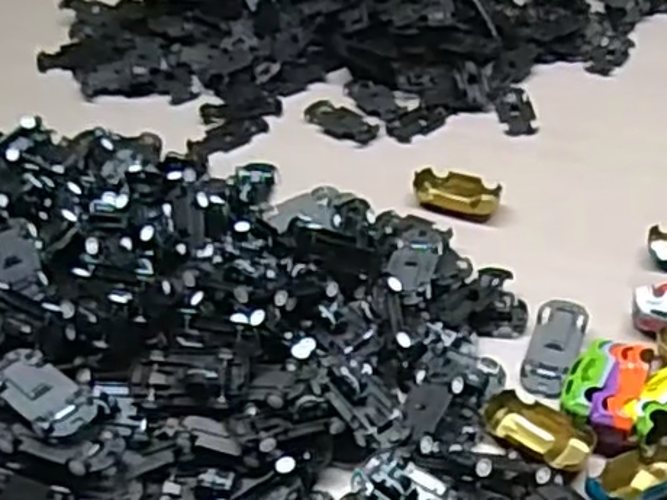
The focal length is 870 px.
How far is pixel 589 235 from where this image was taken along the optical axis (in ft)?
1.980

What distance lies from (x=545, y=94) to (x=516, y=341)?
0.280 m

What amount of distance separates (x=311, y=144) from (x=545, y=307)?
25.9 cm

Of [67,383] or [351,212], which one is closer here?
[67,383]

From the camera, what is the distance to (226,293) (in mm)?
518

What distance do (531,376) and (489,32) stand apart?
1.188ft

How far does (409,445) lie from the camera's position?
1.500 feet

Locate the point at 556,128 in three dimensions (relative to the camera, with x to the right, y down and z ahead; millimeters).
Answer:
(178, -98, 696)

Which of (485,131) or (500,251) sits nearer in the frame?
(500,251)

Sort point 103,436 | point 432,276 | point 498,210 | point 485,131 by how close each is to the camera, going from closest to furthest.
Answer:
point 103,436, point 432,276, point 498,210, point 485,131

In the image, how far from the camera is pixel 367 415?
463 millimetres

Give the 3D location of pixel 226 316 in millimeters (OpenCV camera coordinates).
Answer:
(-58, 38, 505)

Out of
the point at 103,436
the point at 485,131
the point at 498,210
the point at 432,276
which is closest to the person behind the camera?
the point at 103,436

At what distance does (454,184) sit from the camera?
0.642 m

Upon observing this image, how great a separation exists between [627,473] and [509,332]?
12.2 centimetres

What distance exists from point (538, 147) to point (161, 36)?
341 mm

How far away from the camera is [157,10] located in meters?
0.835

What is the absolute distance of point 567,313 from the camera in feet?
1.721

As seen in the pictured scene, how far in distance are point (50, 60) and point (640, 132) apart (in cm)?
51.0

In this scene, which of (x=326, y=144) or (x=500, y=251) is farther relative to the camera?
(x=326, y=144)

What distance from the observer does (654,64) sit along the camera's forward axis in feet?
2.480

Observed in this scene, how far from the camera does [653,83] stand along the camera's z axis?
0.731m

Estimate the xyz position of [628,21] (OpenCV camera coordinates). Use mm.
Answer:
(273, -212, 804)
